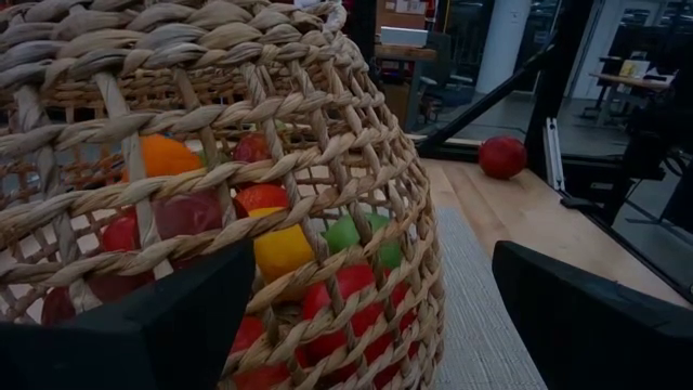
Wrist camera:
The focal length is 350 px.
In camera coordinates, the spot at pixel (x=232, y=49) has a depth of 5.9 inches.
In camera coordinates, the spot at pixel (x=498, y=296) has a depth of 14.2 inches.
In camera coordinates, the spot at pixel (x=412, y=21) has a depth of 115.0 inches.
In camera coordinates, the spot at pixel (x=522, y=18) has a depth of 199.1 inches.
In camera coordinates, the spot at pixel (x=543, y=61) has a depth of 26.2 inches.
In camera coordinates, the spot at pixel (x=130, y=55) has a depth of 5.3 inches.
